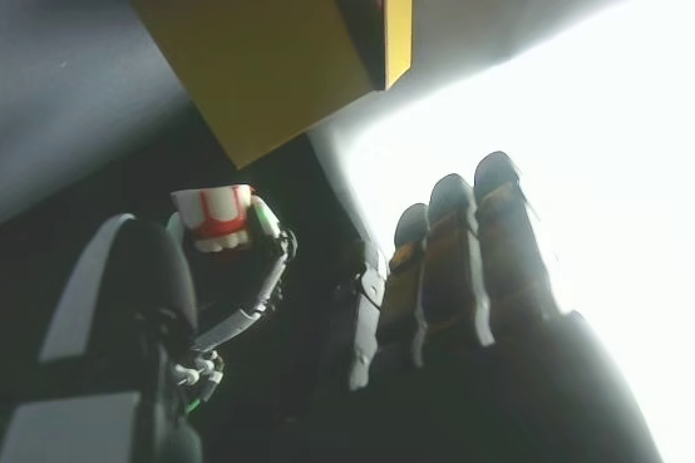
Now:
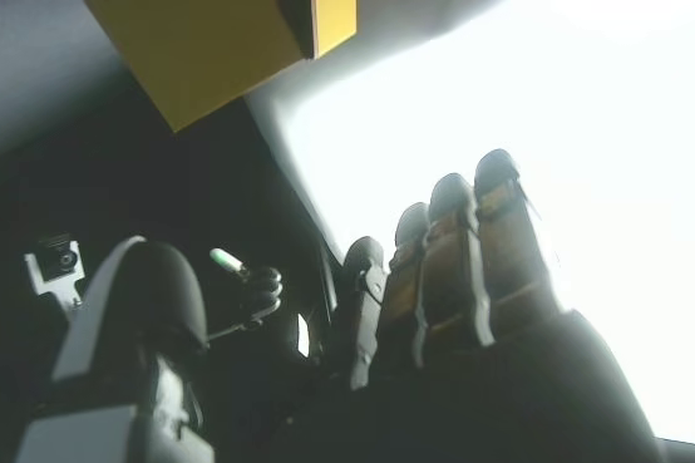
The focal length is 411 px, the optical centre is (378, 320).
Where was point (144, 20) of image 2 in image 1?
[213, 60]
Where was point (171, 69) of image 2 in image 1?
[237, 107]
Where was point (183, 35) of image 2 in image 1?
[250, 74]
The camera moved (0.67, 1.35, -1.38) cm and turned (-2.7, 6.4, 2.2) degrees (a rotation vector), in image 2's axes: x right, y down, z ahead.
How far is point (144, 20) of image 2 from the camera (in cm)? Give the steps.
In image 1: (213, 60)
Lens distortion: small
Without the rotation = (213, 60) rotated by (2.7, -6.4, -2.2) degrees = (139, 24)
Shift in x = 139 − 144 = -5 px, too small to triangulate
Estimated depth ≈ 21.7 cm
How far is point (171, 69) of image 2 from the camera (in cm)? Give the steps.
In image 1: (237, 107)
Lens distortion: small
Without the rotation = (237, 107) rotated by (2.7, -6.4, -2.2) degrees = (169, 78)
Shift in y = 78 − 69 = 9 px, too small to triangulate
Estimated depth ≈ 23.1 cm
